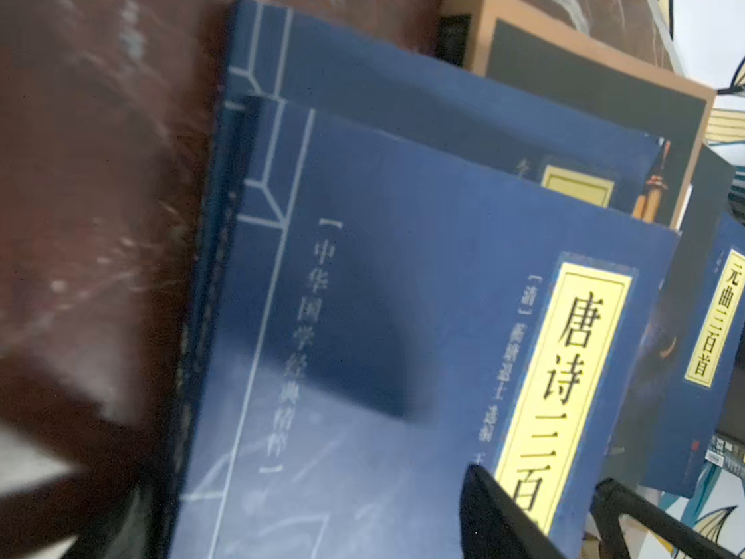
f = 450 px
Within 10 mm, is the end effector aimed at the navy book seen at <362, 353>? -> no
remaining TCP advance to the navy book seen at <362, 353>? Roughly is fine. Answer in a sentence. -> The forward distance from the fingertips along the gripper's pointing direction to the navy book seen at <362, 353> is 6 mm.
